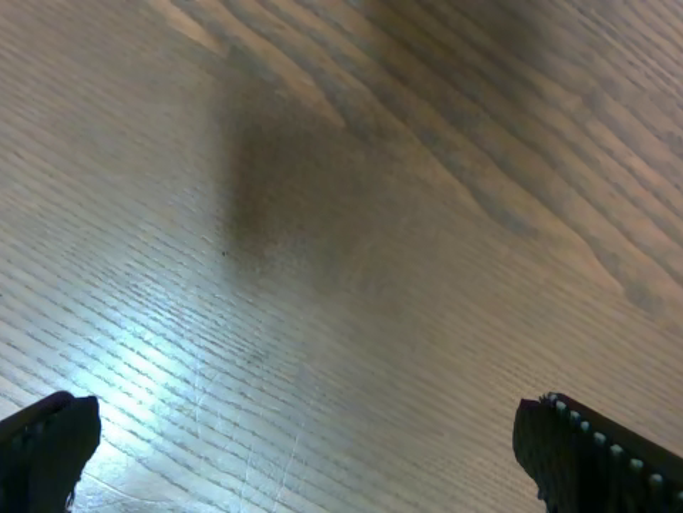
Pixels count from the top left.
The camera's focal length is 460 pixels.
(1) Distance from camera to the point at x=114, y=312: does it exceed 27 centimetres? Write 1 for yes and 0 for no.
Solution: 0
(2) Along the viewing direction, how far away is the point at x=127, y=295 (cm)? Round it. Don't use digits.
Solution: Twenty centimetres
(3) the point at x=29, y=235 further than 40 centimetres from cam
Write 1 for yes and 0 for no.
Solution: 0
(4) Compute the depth of the point at x=494, y=289 in camera coordinates. [cm] Round it. Don't use digits.
Solution: Twenty-two centimetres
